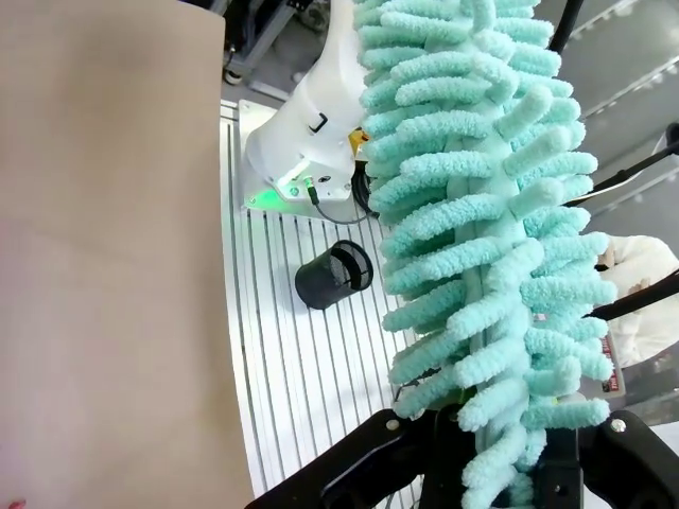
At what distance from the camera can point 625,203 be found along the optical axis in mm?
1932

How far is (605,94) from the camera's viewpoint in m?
2.047

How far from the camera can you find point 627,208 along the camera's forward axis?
1921 millimetres

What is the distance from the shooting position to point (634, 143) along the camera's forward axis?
191.7cm
